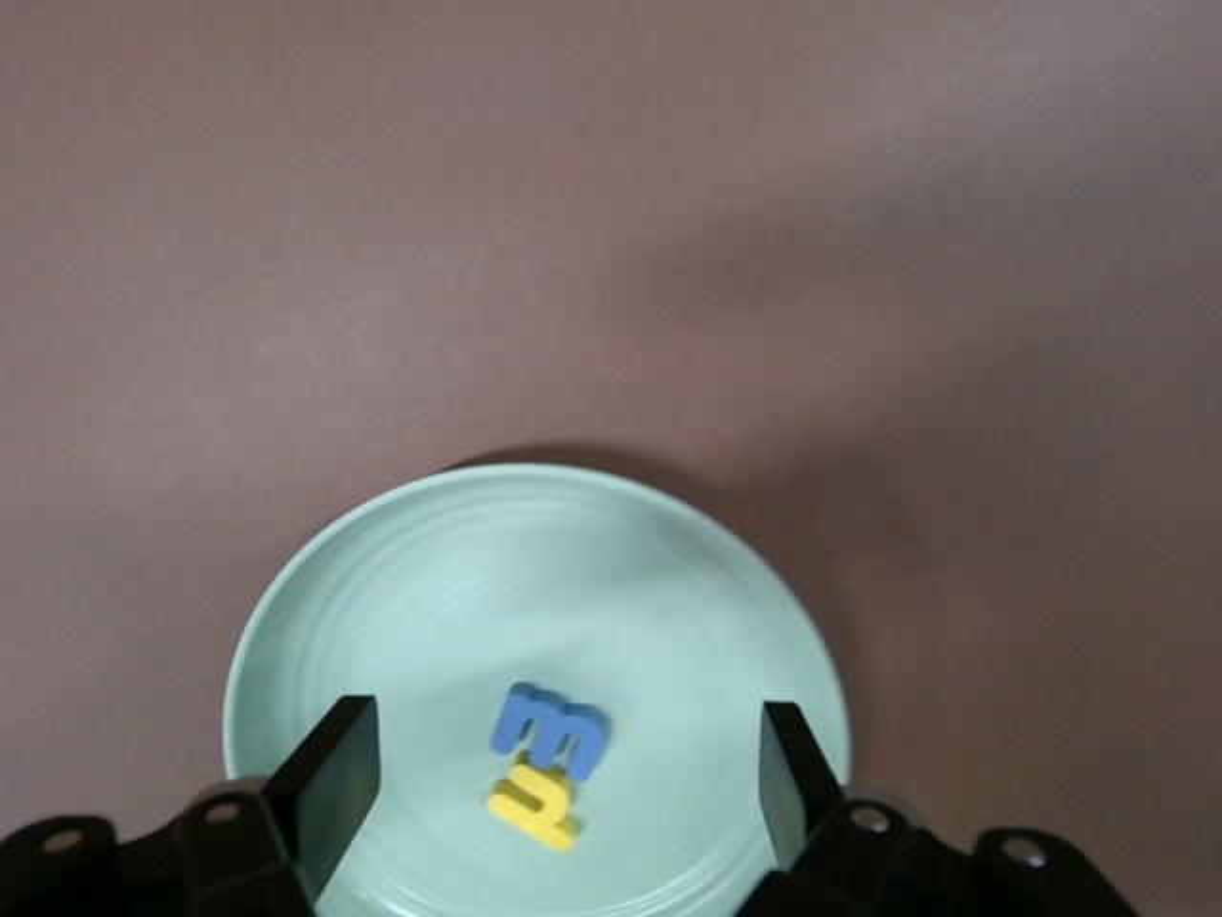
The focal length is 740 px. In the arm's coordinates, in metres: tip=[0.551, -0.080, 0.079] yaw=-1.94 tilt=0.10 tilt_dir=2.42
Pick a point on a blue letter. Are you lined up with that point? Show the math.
Blue letter: pixel (550, 730)
Where the gripper would land: (594, 607)
Error right in the picture ≈ -0.015 m
Error up in the picture ≈ -0.041 m
Picture right, in the arm's axes = (cos(yaw), sin(yaw)) = (cos(-1.94), sin(-1.94)) = (-0.361, -0.933)
Picture up, in the arm's axes = (-sin(yaw), cos(yaw)) = (0.933, -0.361)
Move = error right × picture right + error up × picture up = -0.015 × (-0.361, -0.933) + (-0.041) × (0.933, -0.361) = (-0.033, 0.029) m
Goal = tip + move = (0.551, -0.080) + (-0.033, 0.029) = (0.518, -0.051) m
Distance to move = √((-0.033)² + 0.029²) = 0.044 m
Lined up (within 0.02 m)? 0.044 ≥ 0.02, so no
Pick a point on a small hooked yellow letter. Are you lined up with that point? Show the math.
Small hooked yellow letter: pixel (535, 807)
Where the gripper would land: (594, 607)
Error right in the picture ≈ -0.022 m
Error up in the picture ≈ -0.071 m
Picture right, in the arm's axes = (cos(yaw), sin(yaw)) = (cos(-1.94), sin(-1.94)) = (-0.361, -0.933)
Picture up, in the arm's axes = (-sin(yaw), cos(yaw)) = (0.933, -0.361)
Move = error right × picture right + error up × picture up = -0.022 × (-0.361, -0.933) + (-0.071) × (0.933, -0.361) = (-0.058, 0.046) m
Goal = tip + move = (0.551, -0.080) + (-0.058, 0.046) = (0.493, -0.034) m
Distance to move = √((-0.058)² + 0.046²) = 0.074 m
Lined up (within 0.02 m)? 0.074 ≥ 0.02, so no
